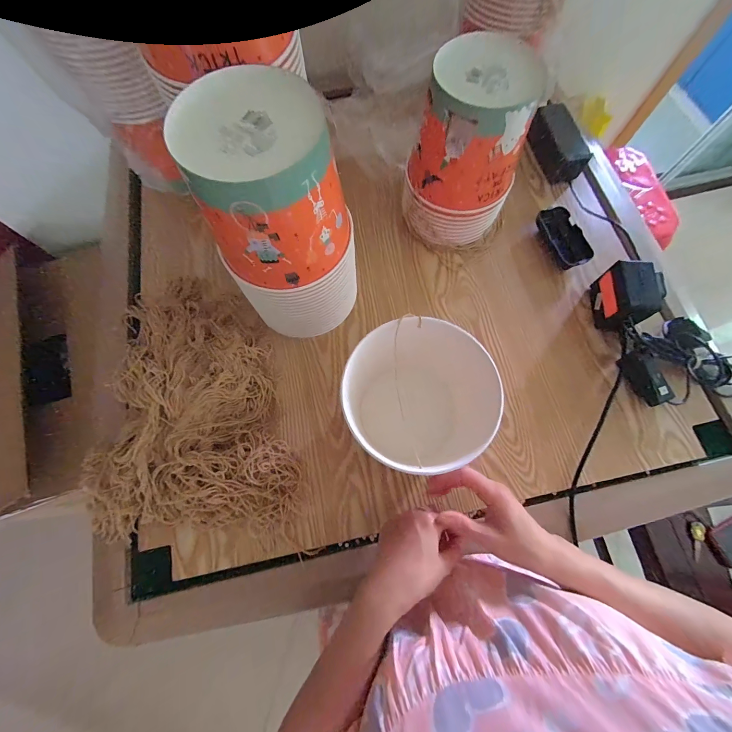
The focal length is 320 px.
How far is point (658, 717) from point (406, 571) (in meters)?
0.18

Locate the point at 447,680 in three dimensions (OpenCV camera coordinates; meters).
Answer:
(0.063, 0.244, 0.245)

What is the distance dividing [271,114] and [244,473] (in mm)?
378

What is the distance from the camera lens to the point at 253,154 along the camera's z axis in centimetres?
26.2

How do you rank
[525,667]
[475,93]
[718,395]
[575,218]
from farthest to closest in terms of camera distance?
[575,218]
[718,395]
[475,93]
[525,667]

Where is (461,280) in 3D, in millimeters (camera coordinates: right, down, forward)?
(156, -141, 519)

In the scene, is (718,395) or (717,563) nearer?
(718,395)

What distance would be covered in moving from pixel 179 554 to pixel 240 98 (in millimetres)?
502

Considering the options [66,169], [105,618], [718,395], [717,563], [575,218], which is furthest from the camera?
[66,169]

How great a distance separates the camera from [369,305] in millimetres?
505

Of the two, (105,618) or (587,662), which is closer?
(587,662)

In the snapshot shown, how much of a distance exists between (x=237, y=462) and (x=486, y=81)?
553mm

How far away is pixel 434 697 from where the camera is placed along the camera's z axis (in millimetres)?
236

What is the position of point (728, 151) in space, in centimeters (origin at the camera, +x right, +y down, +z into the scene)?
(177.4, -105.0, 154.4)

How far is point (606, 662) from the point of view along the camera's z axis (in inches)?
8.93

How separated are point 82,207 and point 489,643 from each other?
138.6 cm

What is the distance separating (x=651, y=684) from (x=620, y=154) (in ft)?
3.68

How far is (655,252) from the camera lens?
546mm

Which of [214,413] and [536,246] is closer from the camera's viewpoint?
[214,413]

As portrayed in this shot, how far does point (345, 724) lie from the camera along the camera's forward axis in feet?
0.88

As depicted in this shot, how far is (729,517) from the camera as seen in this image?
683 millimetres

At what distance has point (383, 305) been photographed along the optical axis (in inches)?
19.90

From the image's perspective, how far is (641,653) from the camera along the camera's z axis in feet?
0.76
